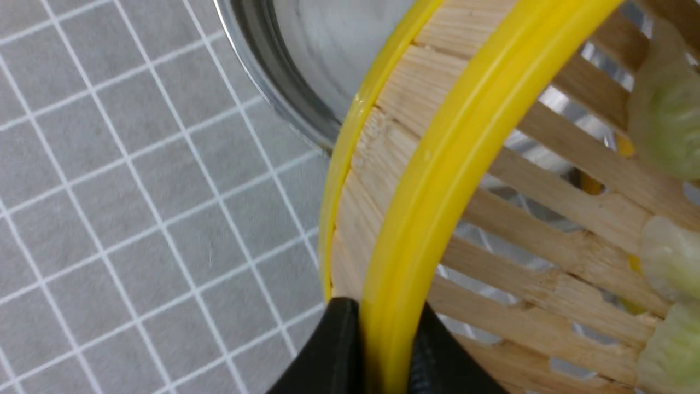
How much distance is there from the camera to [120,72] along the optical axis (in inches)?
13.27

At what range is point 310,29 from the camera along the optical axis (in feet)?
1.076

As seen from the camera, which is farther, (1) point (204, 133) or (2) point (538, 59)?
(1) point (204, 133)

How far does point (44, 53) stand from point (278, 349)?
0.252 metres

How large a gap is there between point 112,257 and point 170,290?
0.141 feet

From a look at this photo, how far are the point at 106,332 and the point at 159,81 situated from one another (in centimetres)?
17.1

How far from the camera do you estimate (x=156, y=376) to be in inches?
12.97

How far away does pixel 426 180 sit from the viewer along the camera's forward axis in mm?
80

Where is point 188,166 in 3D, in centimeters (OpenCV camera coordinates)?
(-11.8, -2.7, 34.1)

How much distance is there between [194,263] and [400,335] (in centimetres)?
27.6

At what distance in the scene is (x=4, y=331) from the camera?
0.313 metres

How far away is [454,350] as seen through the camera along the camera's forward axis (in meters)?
0.089

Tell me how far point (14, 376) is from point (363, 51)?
0.306 m

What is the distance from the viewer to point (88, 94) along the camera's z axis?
13.08 inches

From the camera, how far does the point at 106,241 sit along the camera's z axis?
0.328 m

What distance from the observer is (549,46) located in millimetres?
72

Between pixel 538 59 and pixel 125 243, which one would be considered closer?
pixel 538 59

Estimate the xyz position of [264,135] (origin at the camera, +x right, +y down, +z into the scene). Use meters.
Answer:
(-0.068, -0.050, 0.352)

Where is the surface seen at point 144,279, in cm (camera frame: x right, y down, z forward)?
(-14.4, 4.9, 33.1)

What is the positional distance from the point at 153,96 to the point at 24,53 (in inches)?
3.33

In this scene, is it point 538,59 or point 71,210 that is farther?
point 71,210
